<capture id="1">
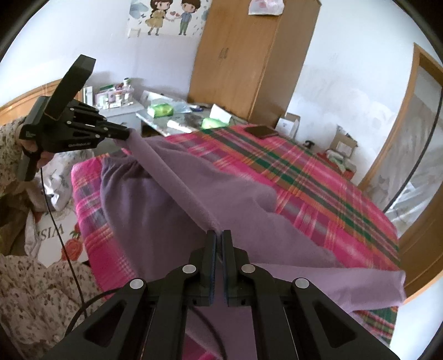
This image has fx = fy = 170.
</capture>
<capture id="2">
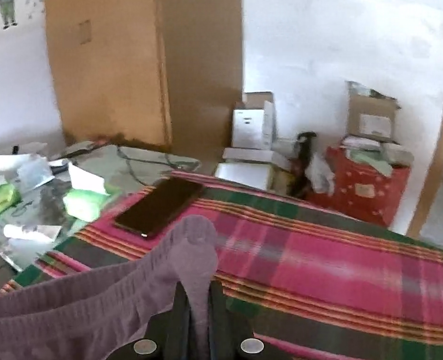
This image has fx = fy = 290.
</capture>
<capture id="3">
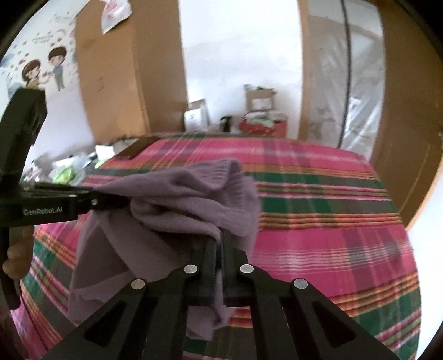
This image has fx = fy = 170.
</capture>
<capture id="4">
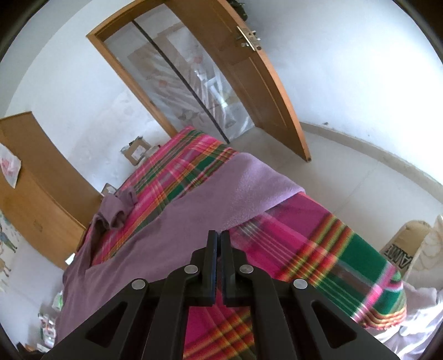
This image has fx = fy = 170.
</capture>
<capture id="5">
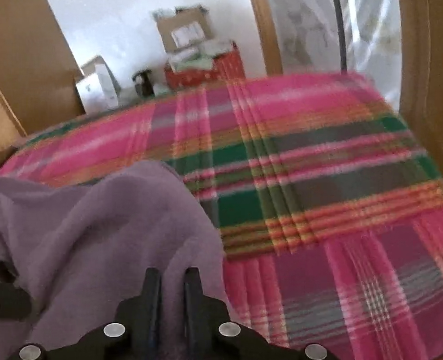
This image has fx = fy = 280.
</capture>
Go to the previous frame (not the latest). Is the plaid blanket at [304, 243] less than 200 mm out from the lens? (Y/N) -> Y
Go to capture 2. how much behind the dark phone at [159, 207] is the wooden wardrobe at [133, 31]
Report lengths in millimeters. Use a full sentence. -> Measured from the camera, the wooden wardrobe at [133, 31] sits behind the dark phone at [159, 207] by 446 mm.
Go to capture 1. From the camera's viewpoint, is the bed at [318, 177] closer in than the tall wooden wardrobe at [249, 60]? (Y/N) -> Y
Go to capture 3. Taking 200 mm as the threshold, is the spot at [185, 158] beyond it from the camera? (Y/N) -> Y
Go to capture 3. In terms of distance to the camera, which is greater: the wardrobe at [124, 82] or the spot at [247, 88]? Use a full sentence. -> Seen from the camera, of the wardrobe at [124, 82] and the spot at [247, 88] the further one is the spot at [247, 88].
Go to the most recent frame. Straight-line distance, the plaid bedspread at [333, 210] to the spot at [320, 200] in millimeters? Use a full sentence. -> distance from the plaid bedspread at [333, 210] to the spot at [320, 200] is roughly 14 mm
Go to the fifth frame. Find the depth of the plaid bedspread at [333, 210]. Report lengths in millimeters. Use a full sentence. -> The z-distance from the camera to the plaid bedspread at [333, 210] is 199 mm.
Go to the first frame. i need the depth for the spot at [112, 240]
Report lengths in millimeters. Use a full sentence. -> The camera sees the spot at [112, 240] at a depth of 195 mm.
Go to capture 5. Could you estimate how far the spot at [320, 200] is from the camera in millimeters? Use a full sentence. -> The depth of the spot at [320, 200] is 208 mm.
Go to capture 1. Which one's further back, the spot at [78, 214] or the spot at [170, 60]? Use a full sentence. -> From the camera's viewpoint, the farther of the spot at [78, 214] and the spot at [170, 60] is the spot at [170, 60].
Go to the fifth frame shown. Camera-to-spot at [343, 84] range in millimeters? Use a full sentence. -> From where the picture was taken, the spot at [343, 84] is about 354 mm away.
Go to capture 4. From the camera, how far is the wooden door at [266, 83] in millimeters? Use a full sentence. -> The picture puts the wooden door at [266, 83] at a depth of 896 mm.
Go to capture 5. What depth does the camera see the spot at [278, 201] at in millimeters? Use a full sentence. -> The range from the camera to the spot at [278, 201] is 217 mm.
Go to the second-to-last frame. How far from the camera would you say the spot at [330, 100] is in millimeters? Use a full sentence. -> The spot at [330, 100] sits 870 mm from the camera.
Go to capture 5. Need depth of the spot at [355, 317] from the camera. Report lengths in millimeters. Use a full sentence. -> The picture puts the spot at [355, 317] at a depth of 134 mm.
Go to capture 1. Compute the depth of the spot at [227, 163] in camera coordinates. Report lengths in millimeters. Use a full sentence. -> From the lens, the spot at [227, 163] is about 396 mm away.
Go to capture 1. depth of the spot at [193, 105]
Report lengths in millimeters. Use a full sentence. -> Measured from the camera, the spot at [193, 105] is 1043 mm away.
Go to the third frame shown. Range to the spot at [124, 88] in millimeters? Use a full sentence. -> Seen from the camera, the spot at [124, 88] lies at a depth of 850 mm.
